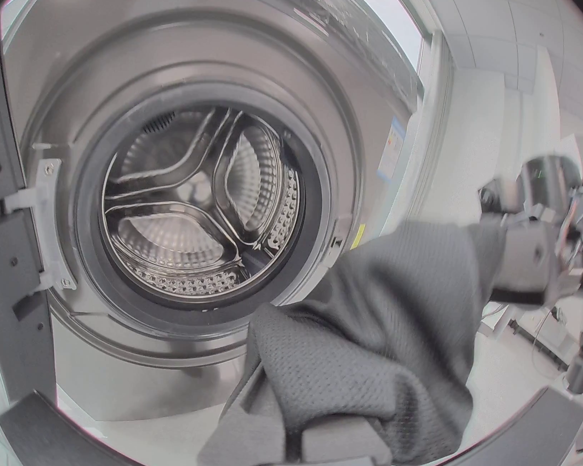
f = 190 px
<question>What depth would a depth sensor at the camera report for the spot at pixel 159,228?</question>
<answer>0.395 m.</answer>
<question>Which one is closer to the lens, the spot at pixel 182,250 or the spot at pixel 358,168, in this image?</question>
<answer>The spot at pixel 358,168.</answer>
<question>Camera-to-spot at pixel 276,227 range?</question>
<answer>0.561 m.</answer>
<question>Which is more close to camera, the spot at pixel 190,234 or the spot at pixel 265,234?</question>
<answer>The spot at pixel 190,234.</answer>
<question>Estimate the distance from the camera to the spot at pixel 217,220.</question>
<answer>0.475 m.</answer>
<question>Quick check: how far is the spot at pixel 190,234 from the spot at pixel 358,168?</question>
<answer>0.421 m.</answer>
